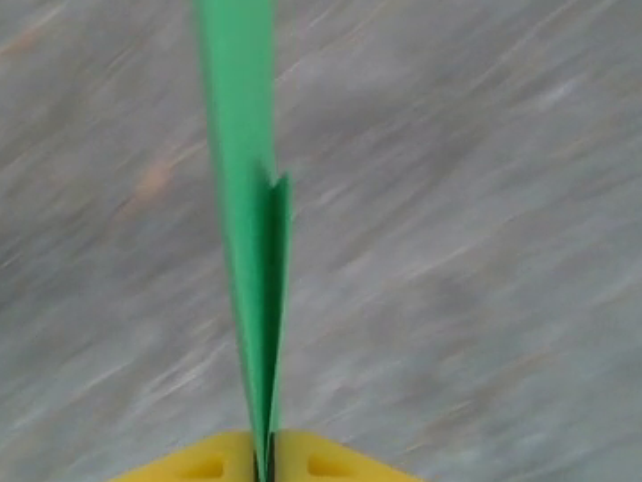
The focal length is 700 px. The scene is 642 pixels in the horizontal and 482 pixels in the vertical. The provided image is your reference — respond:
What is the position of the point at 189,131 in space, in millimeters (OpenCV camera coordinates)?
(-63, -53, 331)

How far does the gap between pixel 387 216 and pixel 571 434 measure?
0.398ft

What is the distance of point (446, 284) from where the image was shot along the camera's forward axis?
324mm

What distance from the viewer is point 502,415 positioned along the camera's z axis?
0.310 metres

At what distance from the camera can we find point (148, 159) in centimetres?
32.4

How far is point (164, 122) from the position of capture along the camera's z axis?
331 millimetres

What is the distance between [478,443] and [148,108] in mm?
213

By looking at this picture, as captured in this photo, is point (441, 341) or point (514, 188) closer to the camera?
point (441, 341)

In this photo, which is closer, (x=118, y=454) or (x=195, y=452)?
(x=195, y=452)

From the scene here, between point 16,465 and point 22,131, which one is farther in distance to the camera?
point 22,131

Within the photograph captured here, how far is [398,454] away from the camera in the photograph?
0.986ft

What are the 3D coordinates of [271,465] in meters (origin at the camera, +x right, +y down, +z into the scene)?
(-0.006, 0.025, 0.080)

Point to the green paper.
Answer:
[238,47]

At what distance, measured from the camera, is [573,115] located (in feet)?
1.175

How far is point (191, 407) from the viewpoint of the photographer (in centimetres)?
29.5

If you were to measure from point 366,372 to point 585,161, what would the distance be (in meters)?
0.151

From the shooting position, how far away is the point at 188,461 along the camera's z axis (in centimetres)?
8.1

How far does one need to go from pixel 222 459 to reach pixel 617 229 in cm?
30.2
